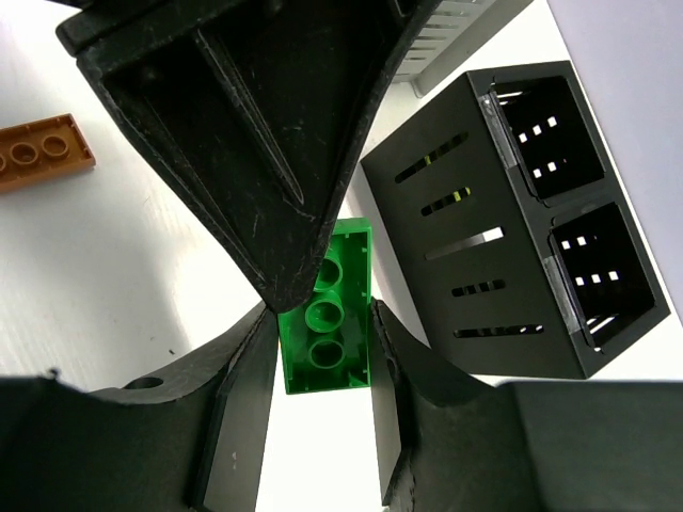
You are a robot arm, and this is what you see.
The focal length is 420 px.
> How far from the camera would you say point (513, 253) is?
Roughly 24.8 centimetres
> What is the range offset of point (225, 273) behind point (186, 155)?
Roughly 18.6 centimetres
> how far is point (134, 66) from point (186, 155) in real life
Roughly 2.1 centimetres
